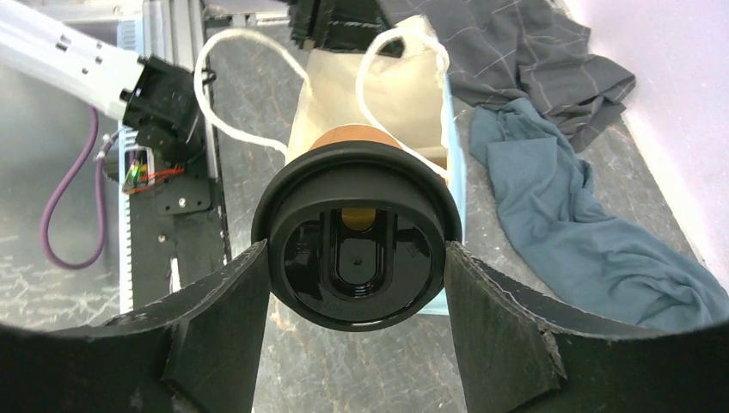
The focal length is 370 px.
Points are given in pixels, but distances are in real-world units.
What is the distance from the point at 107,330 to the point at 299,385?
430mm

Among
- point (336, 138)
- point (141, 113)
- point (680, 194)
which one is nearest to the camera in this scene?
point (336, 138)

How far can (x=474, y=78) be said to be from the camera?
0.65 m

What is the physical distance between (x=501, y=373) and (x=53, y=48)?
471mm

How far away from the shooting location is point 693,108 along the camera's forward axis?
0.59 metres

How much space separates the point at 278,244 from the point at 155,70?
1.220 ft

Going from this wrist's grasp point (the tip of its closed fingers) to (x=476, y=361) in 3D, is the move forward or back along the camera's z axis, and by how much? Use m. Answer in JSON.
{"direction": "back", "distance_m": 0.047}

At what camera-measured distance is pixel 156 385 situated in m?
0.06

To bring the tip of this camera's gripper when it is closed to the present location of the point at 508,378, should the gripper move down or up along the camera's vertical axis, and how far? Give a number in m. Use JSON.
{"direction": "down", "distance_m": 0.021}

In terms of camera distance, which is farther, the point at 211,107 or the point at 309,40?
the point at 211,107

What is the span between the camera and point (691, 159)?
1.962ft

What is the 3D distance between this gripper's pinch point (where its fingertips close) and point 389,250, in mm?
13

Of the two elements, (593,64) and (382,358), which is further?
(593,64)

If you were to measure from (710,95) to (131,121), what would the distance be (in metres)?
0.81

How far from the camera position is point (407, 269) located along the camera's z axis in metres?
0.15

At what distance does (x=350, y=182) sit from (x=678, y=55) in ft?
2.40

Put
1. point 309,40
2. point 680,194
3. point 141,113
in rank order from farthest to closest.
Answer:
point 680,194 → point 141,113 → point 309,40

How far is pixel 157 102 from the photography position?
0.40m

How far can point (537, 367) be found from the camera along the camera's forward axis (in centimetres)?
6.7

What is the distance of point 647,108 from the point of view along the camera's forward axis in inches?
25.68

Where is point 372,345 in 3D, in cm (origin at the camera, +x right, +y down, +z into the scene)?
(1.3, 17.5, 47.3)

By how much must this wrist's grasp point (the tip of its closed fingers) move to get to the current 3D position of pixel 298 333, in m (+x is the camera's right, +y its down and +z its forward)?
(-0.079, 0.141, 0.316)

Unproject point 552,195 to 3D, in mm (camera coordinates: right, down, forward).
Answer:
(290, -18, 566)

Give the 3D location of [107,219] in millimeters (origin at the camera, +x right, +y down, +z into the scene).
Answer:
(-334, 16, 481)

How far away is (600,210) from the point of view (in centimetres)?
54.0

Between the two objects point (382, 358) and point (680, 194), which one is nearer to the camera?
point (382, 358)

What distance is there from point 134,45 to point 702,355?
723 millimetres
